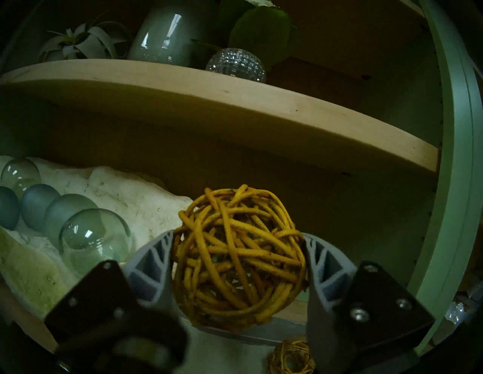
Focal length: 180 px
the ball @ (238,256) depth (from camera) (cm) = 8.2
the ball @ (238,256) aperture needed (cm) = 6.6
